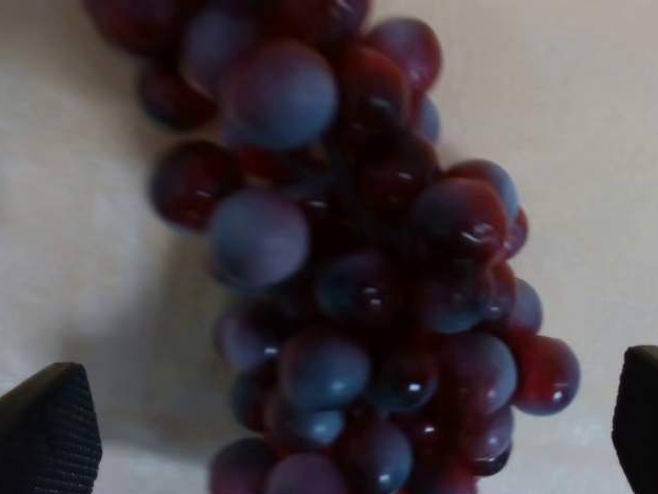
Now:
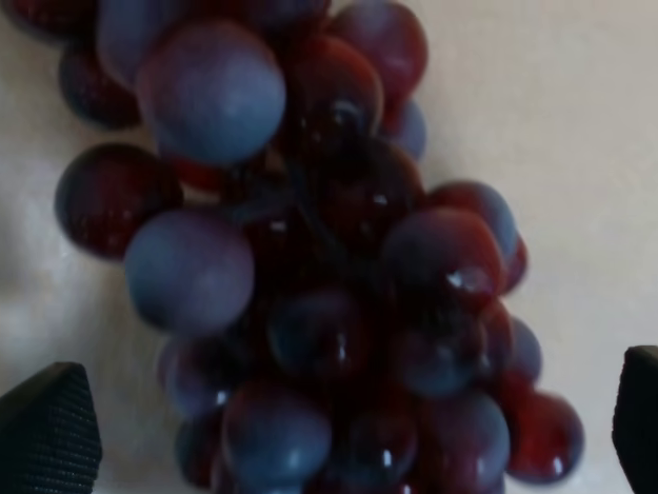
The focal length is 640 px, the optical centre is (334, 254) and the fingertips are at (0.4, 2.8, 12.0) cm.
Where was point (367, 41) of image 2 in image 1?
[395, 51]
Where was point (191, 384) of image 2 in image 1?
[247, 341]
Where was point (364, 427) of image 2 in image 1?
[395, 363]
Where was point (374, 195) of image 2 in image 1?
[399, 173]
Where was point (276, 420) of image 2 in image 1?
[324, 355]
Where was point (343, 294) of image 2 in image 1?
[377, 253]
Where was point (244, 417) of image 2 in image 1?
[298, 355]
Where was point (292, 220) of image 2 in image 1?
[331, 200]
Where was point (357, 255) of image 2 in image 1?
[386, 224]
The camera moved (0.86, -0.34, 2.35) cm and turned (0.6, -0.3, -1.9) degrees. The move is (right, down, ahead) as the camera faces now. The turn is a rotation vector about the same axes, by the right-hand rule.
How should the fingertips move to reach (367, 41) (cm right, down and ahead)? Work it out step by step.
Same point in image 1: (395, 51)
Lens distortion: small
With the camera's turn undone = (395, 51) rotated by (-0.6, 0.3, 1.9) degrees = (405, 60)
Parallax in x = 405 - 367 = 38 px
Pixels from centre = 405 - 334 = 71 px
Depth = (focal length · move right - pixels from centre · move ahead) / parallax = (640 · 0.86 - 71 · 2.35) / 38 = (550.4 - 166.85) / 38 = 383.55 / 38 = 10.1 cm
Right of the camera = (x - centre x) · depth / focal length = (367 - 334) · 10.1 / 640 = 0.5 cm
Down from the camera = (y - centre y) · depth / focal length = (41 - 254) · 10.1 / 640 = -3.4 cm
From the fingertips = (right, down, depth) - fingertips = (0.5, -3.4, 10.1) - (0.4, 2.8, 12.0) = (0.1, -6.2, -1.9) cm
Would closing now pinch that exact spot? no
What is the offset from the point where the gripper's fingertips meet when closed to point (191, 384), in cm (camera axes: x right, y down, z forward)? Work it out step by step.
Same point in image 1: (247, 341)
Lens distortion: small
With the camera's turn undone = (247, 341) rotated by (-0.6, 0.3, 1.9) degrees = (247, 345)
Parallax in x = 247 - 191 = 56 px
Pixels from centre = 247 - 334 = -87 px
Depth = (focal length · move right - pixels from centre · move ahead) / parallax = (640 · 0.86 - (-87) · 2.35) / 56 = (550.4 - (-204.45)) / 56 = 754.85 / 56 = 13.5 cm
Right of the camera = (x - centre x) · depth / focal length = (191 - 334) · 13.5 / 640 = -3.0 cm
Down from the camera = (y - centre y) · depth / focal length = (384 - 254) · 13.5 / 640 = 2.7 cm
From the fingertips = (right, down, depth) - fingertips = (-3.0, 2.7, 13.5) - (0.4, 2.8, 12.0) = (-3.4, -0.1, 1.5) cm
Would closing now pinch that exact spot? maybe
